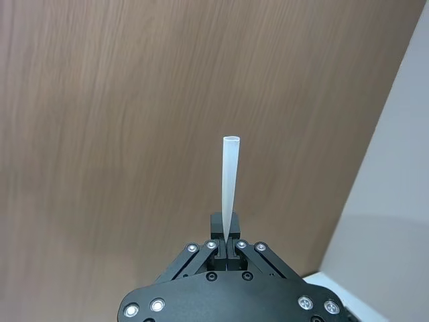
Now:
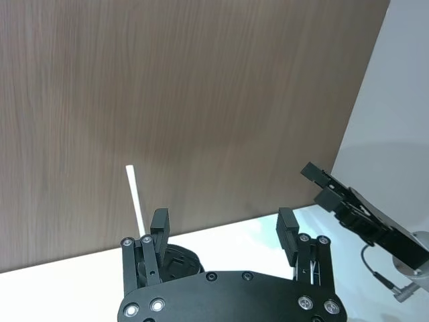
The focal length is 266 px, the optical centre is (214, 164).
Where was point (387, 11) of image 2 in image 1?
[398, 99]
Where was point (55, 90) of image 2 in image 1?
[25, 206]
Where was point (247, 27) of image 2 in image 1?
[256, 120]
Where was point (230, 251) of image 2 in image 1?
out of view
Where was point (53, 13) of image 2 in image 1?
[31, 123]
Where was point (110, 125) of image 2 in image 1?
[92, 234]
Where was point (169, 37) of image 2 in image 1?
[169, 137]
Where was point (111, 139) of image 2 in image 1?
[92, 248]
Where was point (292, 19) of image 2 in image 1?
[304, 110]
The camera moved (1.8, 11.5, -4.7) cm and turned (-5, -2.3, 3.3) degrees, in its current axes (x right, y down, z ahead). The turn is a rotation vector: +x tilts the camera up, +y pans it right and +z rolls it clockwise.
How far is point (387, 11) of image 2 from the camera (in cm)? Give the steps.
Same point in image 1: (398, 99)
Lens distortion: small
With the camera's turn undone = (398, 99) rotated by (5, 2.3, -3.3) degrees = (415, 60)
Parallax in y = 60 - 11 = 49 px
Pixels from centre = 60 - 164 = -104 px
Depth = (focal length * move down - pixels from centre * move ahead) / parallax = (266 * 11.5 - (-104) * (-4.7)) / 49 = (3059 - 488.8) / 49 = 2570.2 / 49 = 52.5 cm
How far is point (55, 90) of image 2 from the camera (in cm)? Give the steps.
Same point in image 1: (25, 206)
Lens distortion: small
With the camera's turn undone = (25, 206) rotated by (5, 2.3, -3.3) degrees = (45, 192)
Parallax in y = 192 - 90 = 102 px
Pixels from centre = 192 - 164 = 28 px
Depth = (focal length * move down - pixels from centre * move ahead) / parallax = (266 * 11.5 - 28 * (-4.7)) / 102 = (3059 - (-131.6)) / 102 = 3190.6 / 102 = 31.3 cm
